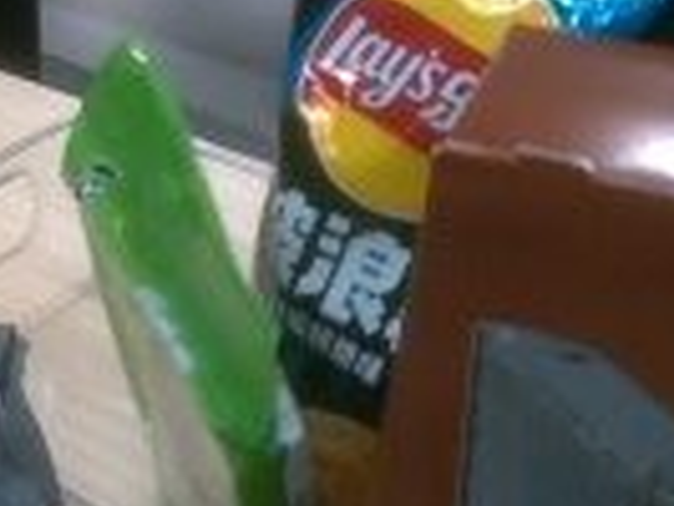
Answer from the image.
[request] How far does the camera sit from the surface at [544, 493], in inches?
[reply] The depth is 3.5 in.
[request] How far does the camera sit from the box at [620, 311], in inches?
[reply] The depth is 6.1 in.
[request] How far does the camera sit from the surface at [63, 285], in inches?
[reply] The depth is 17.2 in.
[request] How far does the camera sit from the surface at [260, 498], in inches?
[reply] The depth is 8.1 in.
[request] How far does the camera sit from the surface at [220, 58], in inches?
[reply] The depth is 80.6 in.
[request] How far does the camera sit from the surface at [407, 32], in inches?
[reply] The depth is 9.6 in.
